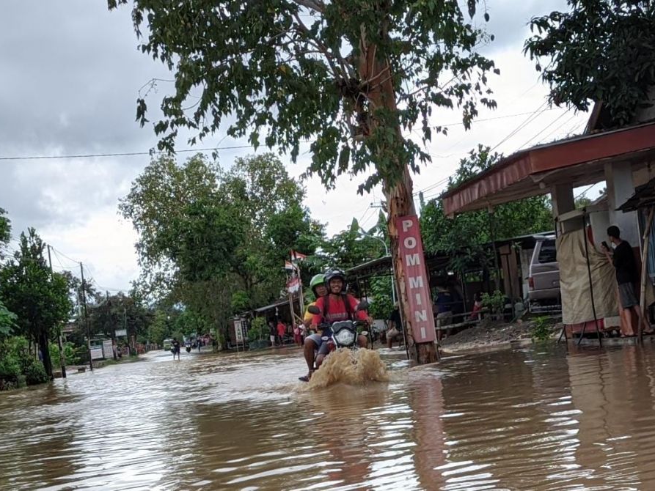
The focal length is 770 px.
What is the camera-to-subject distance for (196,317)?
60.3m

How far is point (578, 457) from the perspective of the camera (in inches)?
157

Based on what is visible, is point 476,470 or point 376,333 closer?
point 476,470

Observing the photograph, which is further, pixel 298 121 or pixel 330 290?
pixel 298 121

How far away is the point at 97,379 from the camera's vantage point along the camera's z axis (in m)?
27.2

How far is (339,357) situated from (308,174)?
3895 millimetres

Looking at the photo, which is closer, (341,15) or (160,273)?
(341,15)

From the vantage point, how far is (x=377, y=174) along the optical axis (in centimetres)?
1143

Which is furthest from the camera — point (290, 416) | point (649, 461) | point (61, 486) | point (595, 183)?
point (595, 183)

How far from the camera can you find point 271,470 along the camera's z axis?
4.74 meters

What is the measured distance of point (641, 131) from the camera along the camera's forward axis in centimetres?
1053

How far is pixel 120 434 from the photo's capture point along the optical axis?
310 inches

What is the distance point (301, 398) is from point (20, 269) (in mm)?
30648

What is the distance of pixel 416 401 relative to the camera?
7471 mm

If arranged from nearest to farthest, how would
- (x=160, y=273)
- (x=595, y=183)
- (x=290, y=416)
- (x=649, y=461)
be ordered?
(x=649, y=461) → (x=290, y=416) → (x=595, y=183) → (x=160, y=273)

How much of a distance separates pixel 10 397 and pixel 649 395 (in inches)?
792

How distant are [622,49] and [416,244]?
4721 mm

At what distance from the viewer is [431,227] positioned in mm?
25995

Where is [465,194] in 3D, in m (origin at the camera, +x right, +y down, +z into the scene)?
(2.47, -0.91, 13.88)

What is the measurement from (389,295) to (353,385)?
21126 mm

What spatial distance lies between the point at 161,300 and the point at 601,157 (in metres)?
42.7

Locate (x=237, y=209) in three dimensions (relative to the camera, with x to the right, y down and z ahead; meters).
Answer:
(-5.71, -2.25, 48.60)

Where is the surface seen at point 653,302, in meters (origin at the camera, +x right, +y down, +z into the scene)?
(4.62, 0.80, 11.02)
